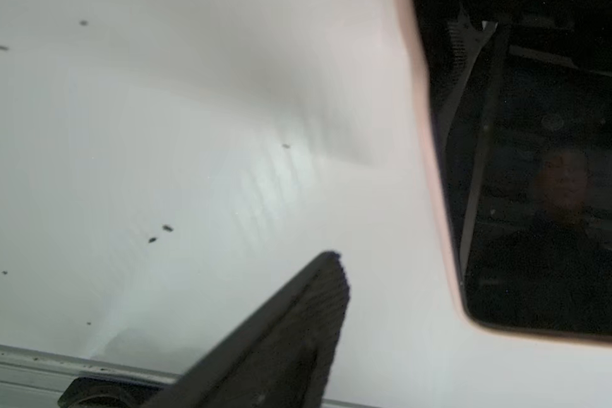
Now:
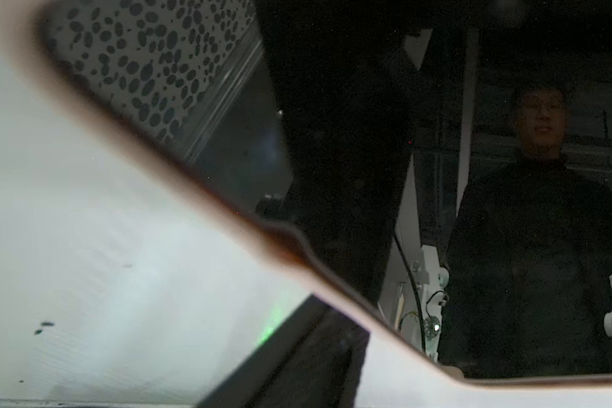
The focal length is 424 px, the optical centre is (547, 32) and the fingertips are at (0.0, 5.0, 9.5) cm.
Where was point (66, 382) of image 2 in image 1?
[129, 330]
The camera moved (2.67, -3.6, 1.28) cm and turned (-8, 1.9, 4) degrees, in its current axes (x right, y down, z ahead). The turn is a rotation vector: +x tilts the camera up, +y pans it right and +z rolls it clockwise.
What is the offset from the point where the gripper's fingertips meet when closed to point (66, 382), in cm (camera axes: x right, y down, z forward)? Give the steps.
Match in image 1: (129, 330)
Lens distortion: small
Corrected for the turn = (129, 330) rotated by (8, -1.9, -4) degrees = (158, 283)
Parallax in y = 283 - 382 = -99 px
Pixels from centre = 283 - 32 = 251 px
Depth = (focal length · move down - pixels from centre · move ahead) / parallax = (424 · (-3.6) - 251 · 1.28) / (-99) = (-1526.4 - 321.28) / (-99) = -1847.68 / (-99) = 18.7 cm
Right of the camera ≈ -21.3 cm
Down from the camera ≈ 14.5 cm
Offset = (right, down, depth) - fingertips = (-21.3, 14.5, 18.7) - (0.0, 5.0, 9.5) = (-21.3, 9.5, 9.2) cm
Between the fingers? no
